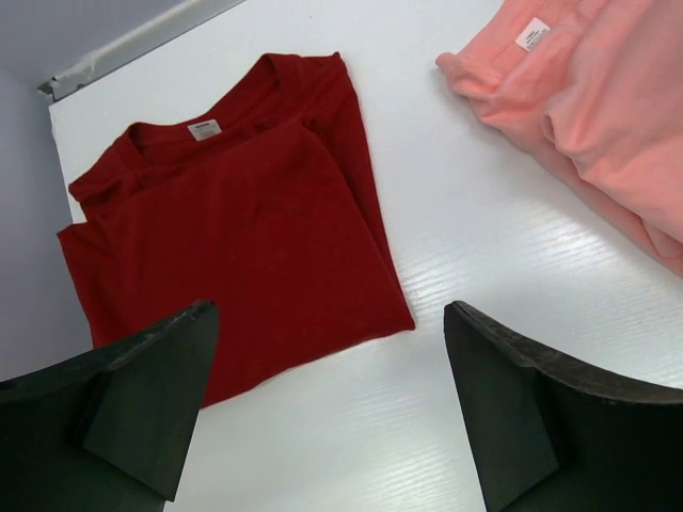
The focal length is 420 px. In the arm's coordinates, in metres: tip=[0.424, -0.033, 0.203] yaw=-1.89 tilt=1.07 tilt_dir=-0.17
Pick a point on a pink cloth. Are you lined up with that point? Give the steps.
Pink cloth: pixel (589, 100)
Going straight down, the gripper lands at: (397, 319)
Offset right in the picture ≈ 0.131 m
Offset up in the picture ≈ 0.133 m
Picture right, in the arm's axes = (cos(yaw), sin(yaw)) = (cos(-1.89), sin(-1.89)) = (-0.314, -0.949)
Picture up, in the arm's axes = (-sin(yaw), cos(yaw)) = (0.949, -0.314)
Move = offset right · picture right + offset up · picture up = 0.131 · (-0.314, -0.949) + 0.133 · (0.949, -0.314) = (0.085, -0.166) m
New position = tip + move = (0.424, -0.033) + (0.085, -0.166) = (0.509, -0.199) m
Length of the move = √(0.085² + (-0.166)²) = 0.186 m
Lined up (within 0.02 m)? 0.186 ≥ 0.02, so no
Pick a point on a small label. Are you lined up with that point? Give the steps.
Small label: pixel (537, 29)
Going straight down, the gripper lands at: (397, 319)
Offset right in the picture ≈ 0.116 m
Offset up in the picture ≈ 0.226 m
Picture right, in the arm's axes = (cos(yaw), sin(yaw)) = (cos(-1.89), sin(-1.89)) = (-0.314, -0.949)
Picture up, in the arm's axes = (-sin(yaw), cos(yaw)) = (0.949, -0.314)
Move = offset right · picture right + offset up · picture up = 0.116 · (-0.314, -0.949) + 0.226 · (0.949, -0.314) = (0.178, -0.181) m
New position = tip + move = (0.424, -0.033) + (0.178, -0.181) = (0.602, -0.214) m
Length of the move = √(0.178² + (-0.181)²) = 0.254 m
Lined up (within 0.02 m)? 0.254 ≥ 0.02, so no
